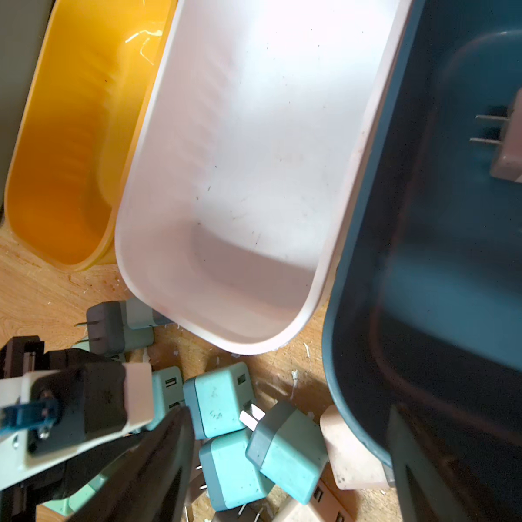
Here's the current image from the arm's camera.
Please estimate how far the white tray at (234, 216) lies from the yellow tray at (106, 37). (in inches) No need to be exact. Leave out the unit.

10

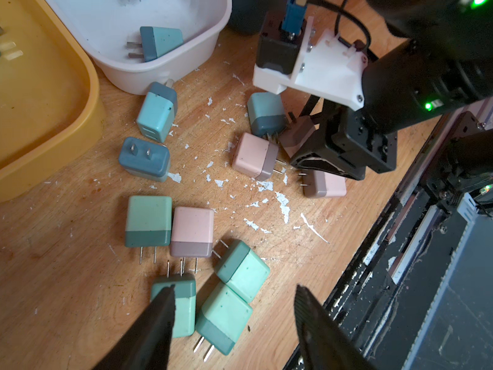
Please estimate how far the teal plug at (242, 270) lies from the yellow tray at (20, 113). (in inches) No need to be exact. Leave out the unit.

11

